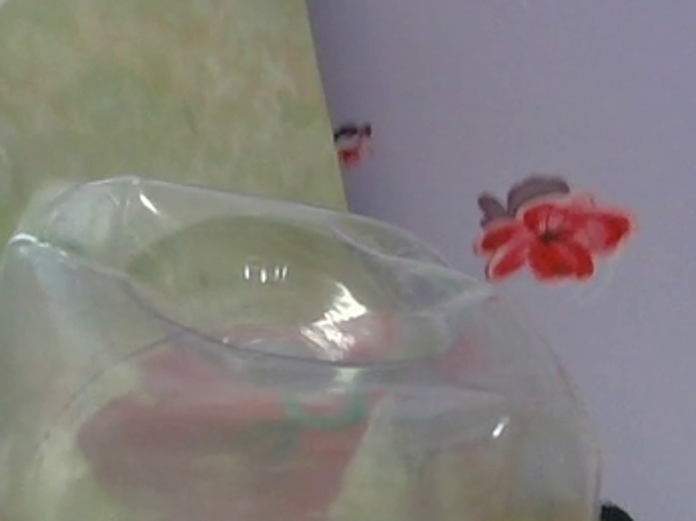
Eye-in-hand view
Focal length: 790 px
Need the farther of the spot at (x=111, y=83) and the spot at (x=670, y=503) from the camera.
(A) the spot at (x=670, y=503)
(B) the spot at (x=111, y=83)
(A) the spot at (x=670, y=503)
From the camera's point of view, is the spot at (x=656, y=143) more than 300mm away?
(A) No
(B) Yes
(B) Yes
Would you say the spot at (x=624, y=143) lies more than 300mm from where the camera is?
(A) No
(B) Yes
(B) Yes
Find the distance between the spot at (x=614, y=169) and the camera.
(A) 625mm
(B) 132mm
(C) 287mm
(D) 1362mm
(A) 625mm
